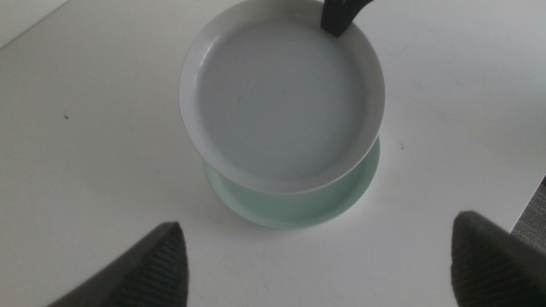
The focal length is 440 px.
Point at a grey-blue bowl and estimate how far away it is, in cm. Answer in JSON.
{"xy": [282, 93], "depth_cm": 39.4}
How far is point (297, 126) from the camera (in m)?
0.387
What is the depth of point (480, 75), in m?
0.526
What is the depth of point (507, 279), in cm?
9.1
